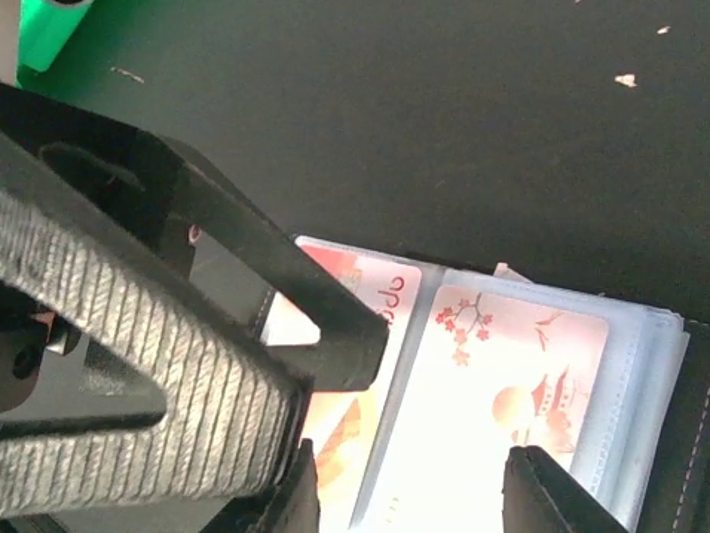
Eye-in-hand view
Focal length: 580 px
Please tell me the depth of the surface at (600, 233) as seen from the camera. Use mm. 163 mm
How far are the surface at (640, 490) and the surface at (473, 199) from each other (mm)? 99 mm
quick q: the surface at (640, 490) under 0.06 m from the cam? no
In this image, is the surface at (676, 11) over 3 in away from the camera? yes
